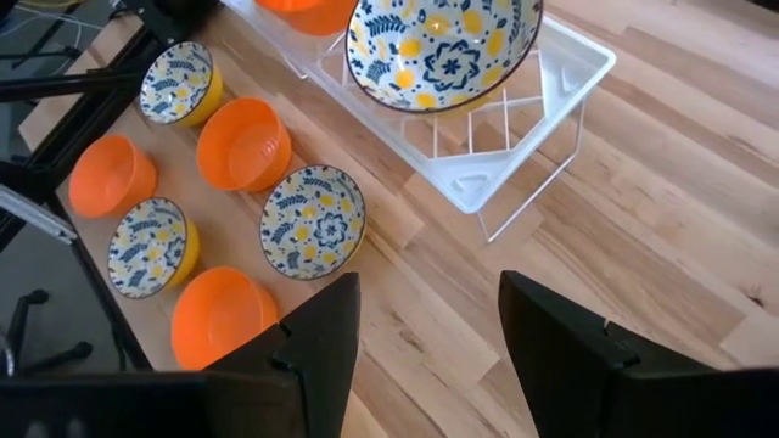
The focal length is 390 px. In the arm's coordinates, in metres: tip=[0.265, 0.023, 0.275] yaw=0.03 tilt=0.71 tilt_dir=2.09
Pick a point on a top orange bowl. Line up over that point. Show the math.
Top orange bowl: at (225, 312)
Spot straight below the gripper: (526, 310)
Offset right in the image ≈ -0.337 m
Offset up in the image ≈ 0.001 m
Image right, in the arm's axes = (cos(yaw), sin(yaw)) = (cos(0.03), sin(0.03)) = (1.000, 0.030)
Image up, in the arm's axes = (-sin(yaw), cos(yaw)) = (-0.030, 1.000)
Move = offset right * image right + offset up * image up = -0.337 * (1.000, 0.030) + 0.001 * (-0.030, 1.000) = (-0.337, -0.009) m
Target = tip + move = (0.265, 0.023) + (-0.337, -0.009) = (-0.072, 0.014) m
Distance to move = sqrt((-0.337)^2 + (-0.009)^2) = 0.337 m
Lined up before moving (within 0.02 m)? 0.337 >= 0.02, so no
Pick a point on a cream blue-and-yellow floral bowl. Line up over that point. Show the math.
Cream blue-and-yellow floral bowl: at (312, 224)
Spot straight below the gripper: (526, 310)
Offset right in the image ≈ -0.222 m
Offset up in the image ≈ 0.098 m
Image right, in the arm's axes = (cos(yaw), sin(yaw)) = (cos(0.03), sin(0.03)) = (1.000, 0.030)
Image up, in the arm's axes = (-sin(yaw), cos(yaw)) = (-0.030, 1.000)
Move = offset right * image right + offset up * image up = -0.222 * (1.000, 0.030) + 0.098 * (-0.030, 1.000) = (-0.225, 0.091) m
Target = tip + move = (0.265, 0.023) + (-0.225, 0.091) = (0.040, 0.114) m
Distance to move = sqrt((-0.225)^2 + 0.091^2) = 0.243 m
Lined up before moving (within 0.02 m)? 0.243 >= 0.02, so no
